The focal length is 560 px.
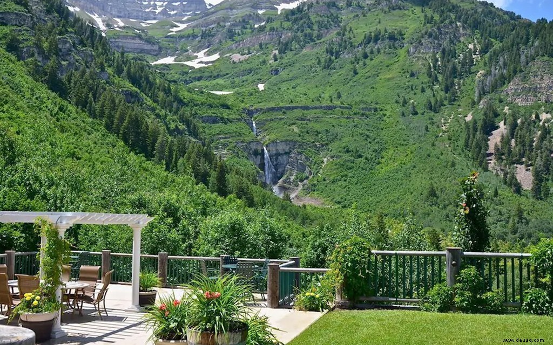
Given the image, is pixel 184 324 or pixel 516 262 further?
pixel 516 262

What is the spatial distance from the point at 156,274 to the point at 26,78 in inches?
2279

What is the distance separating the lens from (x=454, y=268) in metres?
10.3

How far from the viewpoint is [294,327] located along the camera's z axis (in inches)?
376

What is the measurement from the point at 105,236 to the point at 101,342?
19085 millimetres

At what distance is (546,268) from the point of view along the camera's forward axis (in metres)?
9.76

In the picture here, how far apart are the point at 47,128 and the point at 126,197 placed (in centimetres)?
1553

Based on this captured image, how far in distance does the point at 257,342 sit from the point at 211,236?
2113 centimetres

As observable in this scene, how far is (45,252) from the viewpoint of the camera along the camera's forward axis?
9055 mm

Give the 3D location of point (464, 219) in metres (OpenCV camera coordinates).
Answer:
(4.88, 1.21, 14.57)

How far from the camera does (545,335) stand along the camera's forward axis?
7.96 meters

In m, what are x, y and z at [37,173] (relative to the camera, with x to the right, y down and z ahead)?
(-13.03, 0.07, 30.64)

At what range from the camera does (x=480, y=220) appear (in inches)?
574

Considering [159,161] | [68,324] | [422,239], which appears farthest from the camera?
[159,161]

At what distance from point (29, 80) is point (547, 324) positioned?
66481 millimetres

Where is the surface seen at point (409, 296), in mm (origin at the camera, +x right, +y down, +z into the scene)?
(2581, 2423, 10938)

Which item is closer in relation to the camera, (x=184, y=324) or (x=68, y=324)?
(x=184, y=324)

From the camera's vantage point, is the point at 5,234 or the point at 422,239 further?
the point at 422,239

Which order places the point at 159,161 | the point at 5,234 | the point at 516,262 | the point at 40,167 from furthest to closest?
the point at 159,161 > the point at 40,167 > the point at 516,262 > the point at 5,234

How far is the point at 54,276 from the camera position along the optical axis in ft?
29.6

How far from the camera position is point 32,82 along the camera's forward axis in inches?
2574

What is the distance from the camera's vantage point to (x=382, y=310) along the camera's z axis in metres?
10.3

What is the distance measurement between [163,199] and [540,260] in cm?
2747
